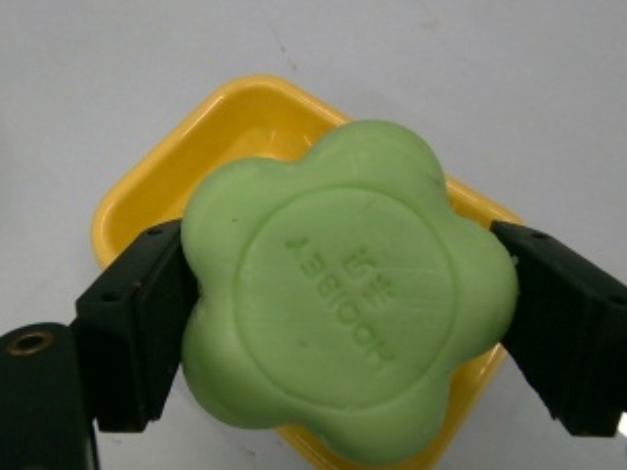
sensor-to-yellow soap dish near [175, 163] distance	16.1 cm.
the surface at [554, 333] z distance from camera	7.6 cm.
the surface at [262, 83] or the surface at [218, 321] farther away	The surface at [262, 83].
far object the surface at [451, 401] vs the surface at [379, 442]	The surface at [451, 401].
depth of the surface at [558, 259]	8.0 cm.
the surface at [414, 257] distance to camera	7.2 cm.
